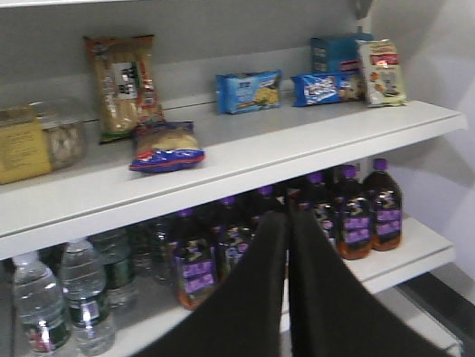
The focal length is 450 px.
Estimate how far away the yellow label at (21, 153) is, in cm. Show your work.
Real size ≈ 8.5 cm
Edge pixels: (16, 124), (26, 177)
Size in pixels = √((26 − 16)² + (177 − 124)²) = 54 px
Distance from the camera = focal length × real size / size in pixels = 450 × 8.5 / 54 = 70.8 cm
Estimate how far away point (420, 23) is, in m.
1.255
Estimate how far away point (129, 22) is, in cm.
93.4
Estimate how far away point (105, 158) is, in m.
0.809
